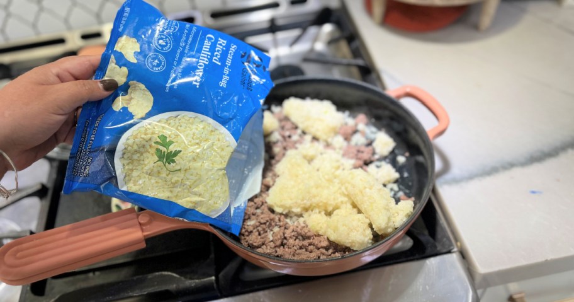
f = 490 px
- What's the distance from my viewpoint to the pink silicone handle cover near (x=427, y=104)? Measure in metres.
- 0.641m.
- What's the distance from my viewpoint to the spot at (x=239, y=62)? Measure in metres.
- 0.545m.
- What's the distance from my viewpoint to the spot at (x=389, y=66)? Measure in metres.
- 0.774m.
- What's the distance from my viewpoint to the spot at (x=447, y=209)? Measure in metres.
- 0.601m.
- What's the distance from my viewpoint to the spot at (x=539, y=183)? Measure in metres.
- 0.614m.
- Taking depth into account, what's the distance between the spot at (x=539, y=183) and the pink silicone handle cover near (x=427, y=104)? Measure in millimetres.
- 169mm.
